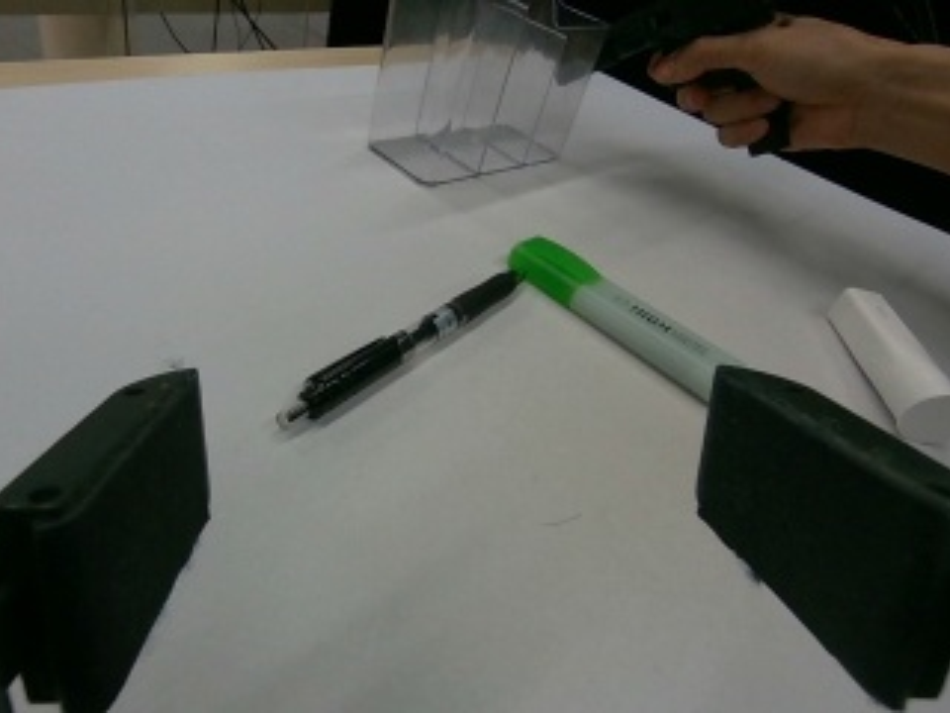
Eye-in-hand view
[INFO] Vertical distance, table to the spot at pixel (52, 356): 0.0 centimetres
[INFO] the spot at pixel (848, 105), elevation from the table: 8.6 centimetres
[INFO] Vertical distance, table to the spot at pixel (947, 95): 10.6 centimetres
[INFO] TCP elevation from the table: 8.5 centimetres
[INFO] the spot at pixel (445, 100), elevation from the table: 3.9 centimetres
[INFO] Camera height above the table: 16.2 centimetres
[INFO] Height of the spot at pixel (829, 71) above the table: 9.9 centimetres
